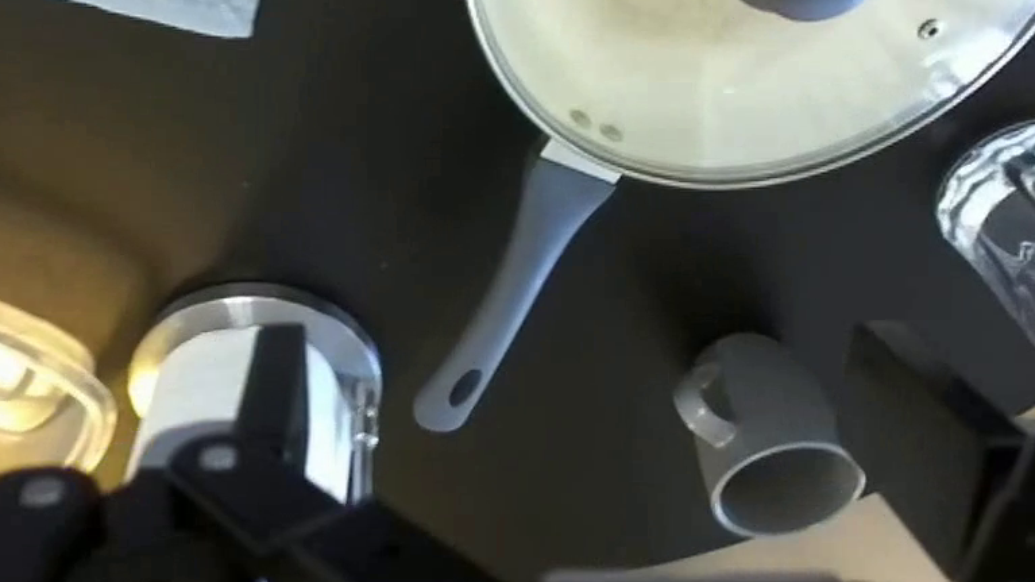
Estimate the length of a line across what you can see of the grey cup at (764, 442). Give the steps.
Physical size: about 11.9 cm
Opposite edges: (717, 342), (806, 529)
Apparent size = sqrt((806 - 717)^2 + (529 - 342)^2) = 207 px
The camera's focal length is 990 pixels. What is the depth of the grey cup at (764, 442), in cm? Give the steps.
Distance from the camera = focal length * physical size / apparent size = 990 * 11.9 / 207 = 56.9 cm
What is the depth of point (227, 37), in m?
0.50
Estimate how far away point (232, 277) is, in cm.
59.4
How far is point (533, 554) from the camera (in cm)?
77.5
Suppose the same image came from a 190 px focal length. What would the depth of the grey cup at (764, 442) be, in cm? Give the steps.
Distance from the camera = focal length * physical size / apparent size = 190 * 11.9 / 207 = 10.9 cm
